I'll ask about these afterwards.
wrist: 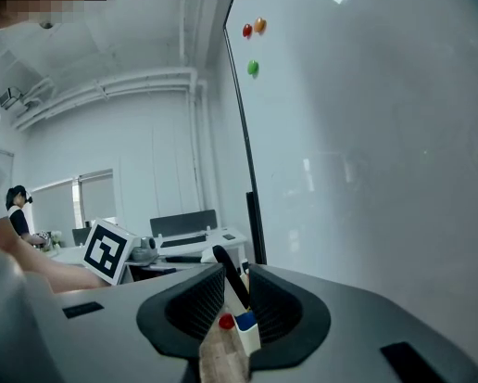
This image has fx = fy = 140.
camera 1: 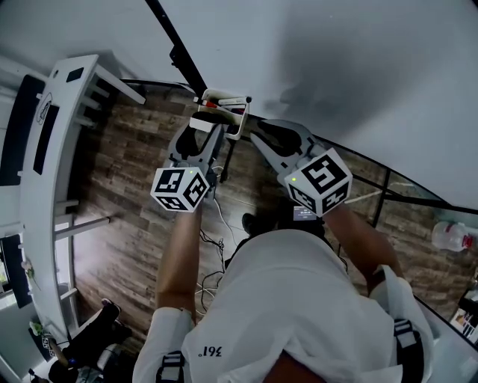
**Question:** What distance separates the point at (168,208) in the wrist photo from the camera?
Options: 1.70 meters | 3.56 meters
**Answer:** 1.70 meters

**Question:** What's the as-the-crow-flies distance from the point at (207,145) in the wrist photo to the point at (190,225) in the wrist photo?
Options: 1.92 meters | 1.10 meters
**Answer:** 1.10 meters

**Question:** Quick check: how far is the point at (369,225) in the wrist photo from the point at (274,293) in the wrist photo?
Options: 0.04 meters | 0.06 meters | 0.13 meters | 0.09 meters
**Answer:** 0.09 meters

